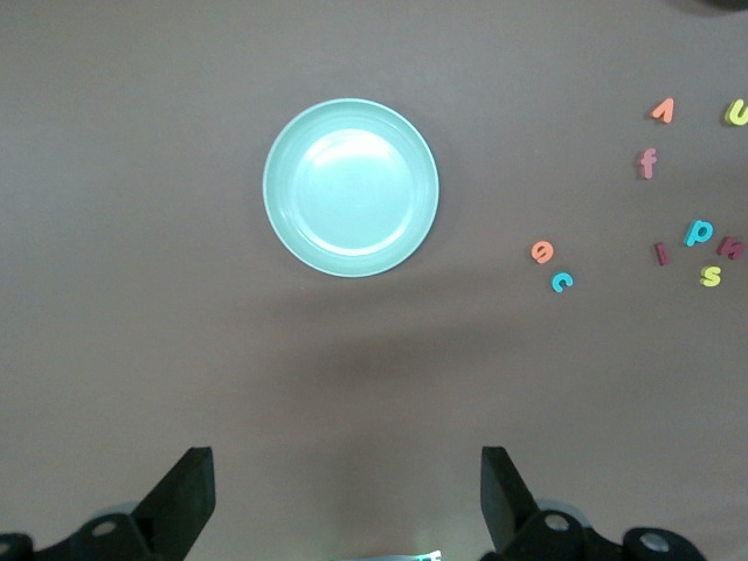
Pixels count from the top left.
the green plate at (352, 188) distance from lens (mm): 526
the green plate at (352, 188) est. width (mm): 199
